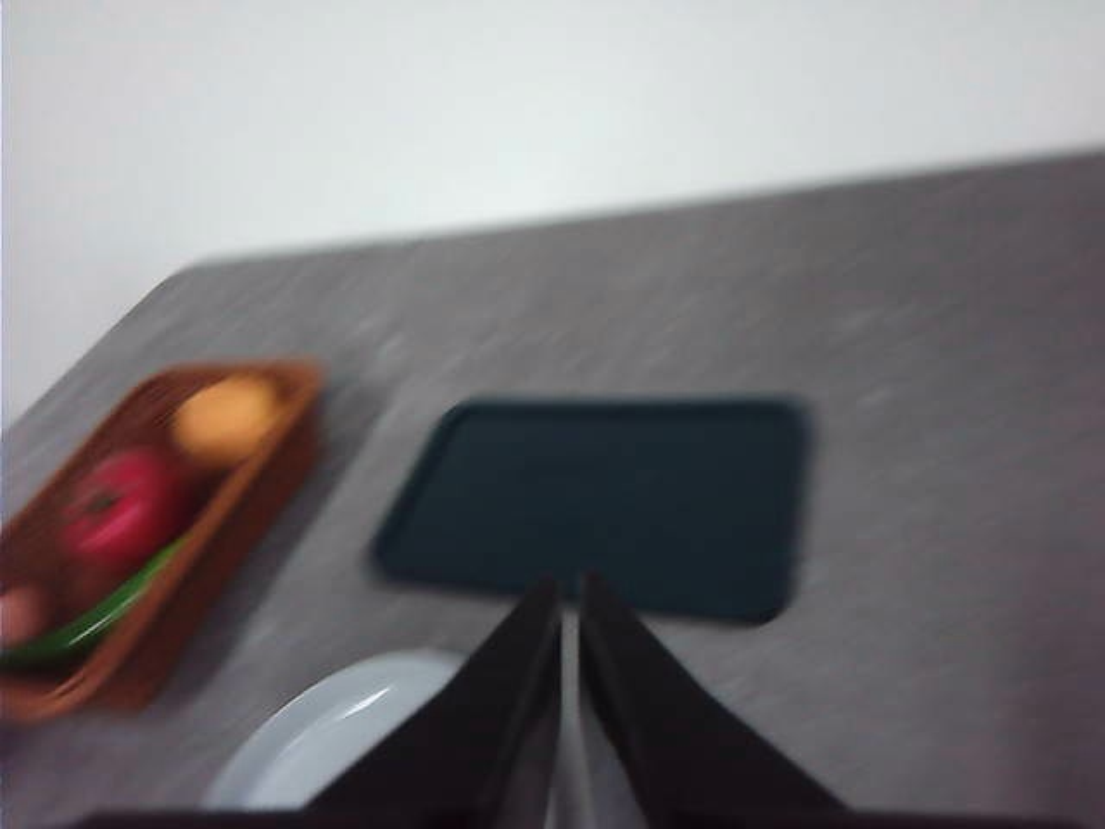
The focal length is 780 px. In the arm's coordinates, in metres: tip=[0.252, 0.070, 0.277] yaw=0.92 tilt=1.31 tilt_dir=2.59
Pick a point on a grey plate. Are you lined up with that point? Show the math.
Grey plate: at (328, 743)
Where the gripper would land if it went straight down: below the picture
Error right in the picture ~ -0.216 m
Error up in the picture ~ 0.141 m
Picture right, in the arm's axes = (cos(yaw), sin(yaw)) = (cos(0.92), sin(0.92)) = (0.606, 0.796)
Picture up, in the arm's axes = (-sin(yaw), cos(yaw)) = (-0.796, 0.606)
Move = error right * picture right + error up * picture up = -0.216 * (0.606, 0.796) + 0.141 * (-0.796, 0.606) = (-0.243, -0.086) m
Goal = tip + move = (0.252, 0.070) + (-0.243, -0.086) = (0.009, -0.016) m
Length of the move = sqrt((-0.243)**2 + (-0.086)**2) = 0.258 m
Lined up (within 0.02 m)? 0.258 >= 0.02, so no
